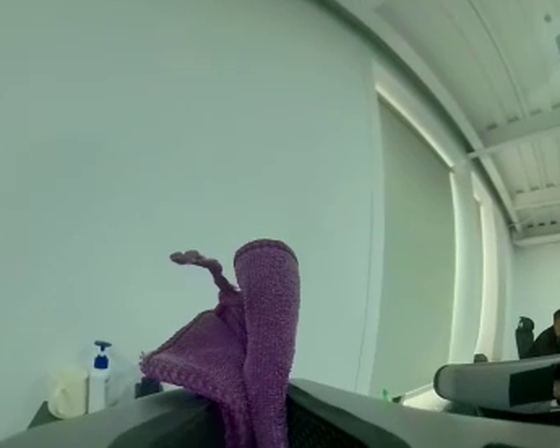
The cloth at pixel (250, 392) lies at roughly 7.6 cm from the camera.
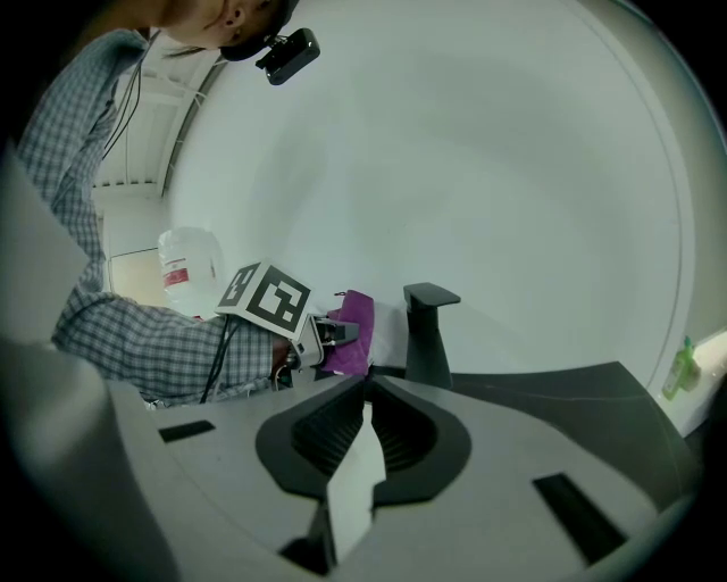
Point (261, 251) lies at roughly 47.0 cm from the camera.
